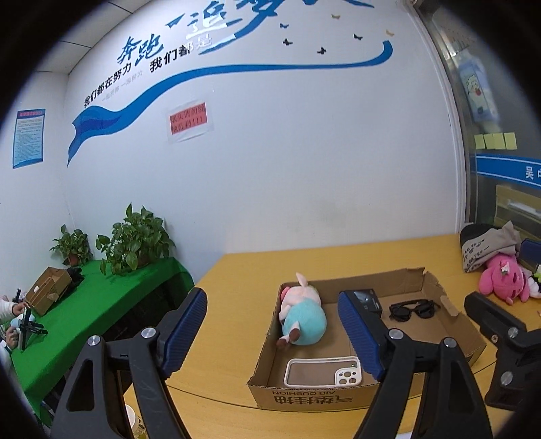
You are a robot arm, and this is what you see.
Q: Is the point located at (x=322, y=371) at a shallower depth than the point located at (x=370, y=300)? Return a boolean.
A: true
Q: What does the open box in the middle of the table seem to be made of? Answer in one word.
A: Cardboard
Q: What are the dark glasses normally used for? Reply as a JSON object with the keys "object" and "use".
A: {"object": "sunglasses", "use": "shielding the eyes from bright light"}
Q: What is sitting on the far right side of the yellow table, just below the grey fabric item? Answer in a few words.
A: A pink plush toy
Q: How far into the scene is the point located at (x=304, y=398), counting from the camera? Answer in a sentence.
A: I'd say 247 mm.
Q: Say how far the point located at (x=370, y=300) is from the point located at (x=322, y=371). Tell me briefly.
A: Around 222 mm.
